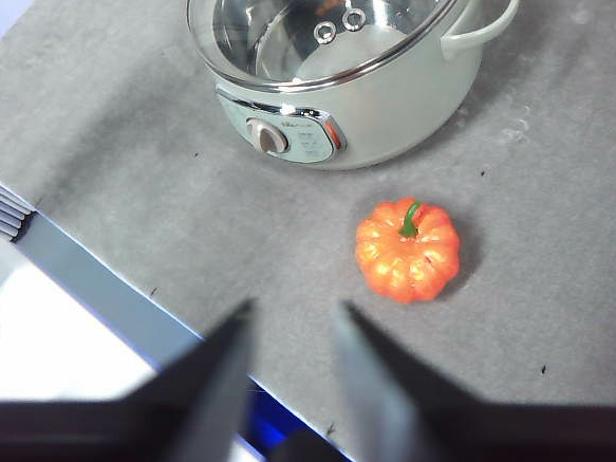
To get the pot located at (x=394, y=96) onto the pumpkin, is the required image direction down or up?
down
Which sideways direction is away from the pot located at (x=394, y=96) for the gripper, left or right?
left
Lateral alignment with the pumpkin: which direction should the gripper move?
right
